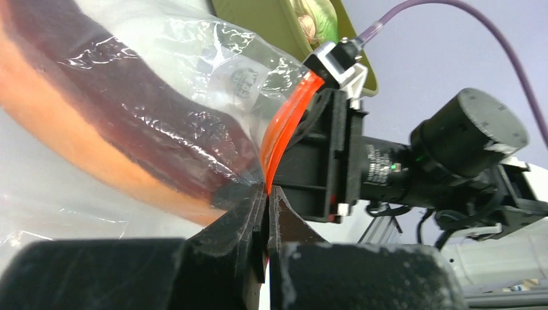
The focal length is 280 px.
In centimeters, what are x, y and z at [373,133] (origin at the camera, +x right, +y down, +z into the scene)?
(27.6, -7.2, 80.4)

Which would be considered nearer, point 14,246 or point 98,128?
point 98,128

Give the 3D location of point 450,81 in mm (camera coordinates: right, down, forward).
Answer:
(430, -193, 692)

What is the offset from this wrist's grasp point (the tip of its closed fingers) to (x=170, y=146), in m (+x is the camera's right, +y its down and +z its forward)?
(-0.070, -0.024, 0.044)

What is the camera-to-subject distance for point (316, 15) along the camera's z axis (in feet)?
1.50

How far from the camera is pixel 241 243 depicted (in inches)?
2.92

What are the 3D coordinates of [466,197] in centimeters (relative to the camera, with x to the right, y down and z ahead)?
(16.9, 3.5, 24.8)

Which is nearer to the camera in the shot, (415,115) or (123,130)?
(123,130)

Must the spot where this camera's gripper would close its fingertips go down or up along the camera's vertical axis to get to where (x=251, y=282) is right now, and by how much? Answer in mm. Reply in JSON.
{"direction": "down", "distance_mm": 21}

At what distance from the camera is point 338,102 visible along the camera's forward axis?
0.693 ft

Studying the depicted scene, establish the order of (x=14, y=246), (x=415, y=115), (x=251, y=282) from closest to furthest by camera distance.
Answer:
(x=251, y=282) → (x=14, y=246) → (x=415, y=115)

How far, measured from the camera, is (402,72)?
28.78 inches

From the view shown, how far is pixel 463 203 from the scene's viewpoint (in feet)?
0.82

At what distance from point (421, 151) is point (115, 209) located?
29.8cm

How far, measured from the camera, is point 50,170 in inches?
10.25

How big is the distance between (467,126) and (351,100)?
0.08 metres

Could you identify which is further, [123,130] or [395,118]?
[395,118]

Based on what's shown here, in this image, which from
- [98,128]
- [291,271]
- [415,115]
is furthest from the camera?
[415,115]

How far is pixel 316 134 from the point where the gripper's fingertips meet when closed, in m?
0.08

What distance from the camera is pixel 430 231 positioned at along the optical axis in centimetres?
58.5

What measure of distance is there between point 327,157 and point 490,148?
0.11 meters

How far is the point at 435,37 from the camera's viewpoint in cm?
68.4

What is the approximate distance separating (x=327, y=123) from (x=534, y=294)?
779 mm

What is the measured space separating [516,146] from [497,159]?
0.01 m

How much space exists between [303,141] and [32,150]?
0.822 ft

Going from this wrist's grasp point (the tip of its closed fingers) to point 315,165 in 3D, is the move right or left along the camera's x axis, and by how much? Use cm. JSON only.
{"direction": "right", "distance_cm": 3.3}

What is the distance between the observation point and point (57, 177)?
0.861ft
